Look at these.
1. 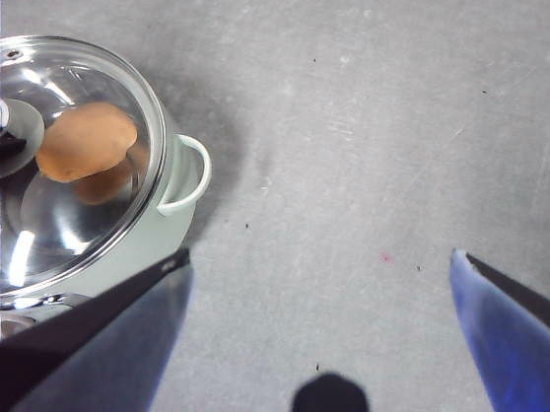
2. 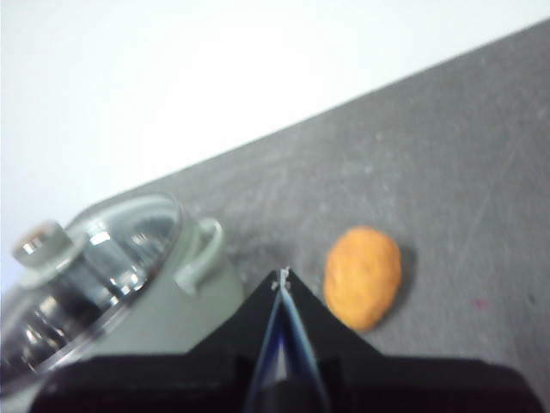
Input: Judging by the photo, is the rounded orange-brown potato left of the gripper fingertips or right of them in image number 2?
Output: right
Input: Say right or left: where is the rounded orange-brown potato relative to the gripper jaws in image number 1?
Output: left
